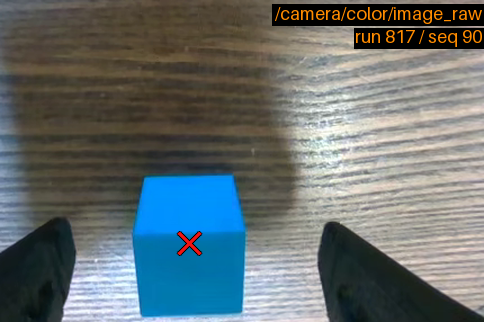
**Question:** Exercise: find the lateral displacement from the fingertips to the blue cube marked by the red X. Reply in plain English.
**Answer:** 0.001 meters left.

